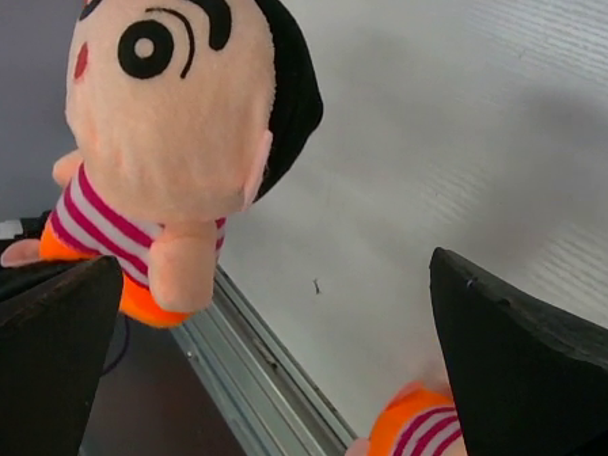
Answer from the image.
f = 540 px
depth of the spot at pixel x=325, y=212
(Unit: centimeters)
approx. 42.1cm

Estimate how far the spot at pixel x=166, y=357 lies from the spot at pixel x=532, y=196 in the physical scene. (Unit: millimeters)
approx. 502mm

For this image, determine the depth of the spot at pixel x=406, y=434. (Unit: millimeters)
approx. 297mm

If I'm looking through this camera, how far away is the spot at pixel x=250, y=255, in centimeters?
approx. 50.7cm

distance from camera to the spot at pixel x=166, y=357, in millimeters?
approx. 659mm

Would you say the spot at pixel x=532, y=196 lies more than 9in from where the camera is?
yes

